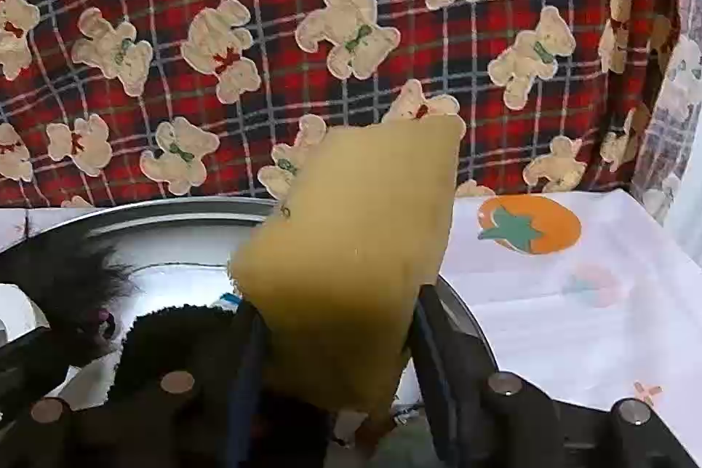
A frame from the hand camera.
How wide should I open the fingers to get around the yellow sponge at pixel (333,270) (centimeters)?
4.3cm.
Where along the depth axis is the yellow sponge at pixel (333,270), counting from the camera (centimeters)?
9.6cm.
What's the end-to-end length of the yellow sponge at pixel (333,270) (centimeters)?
8.2cm.
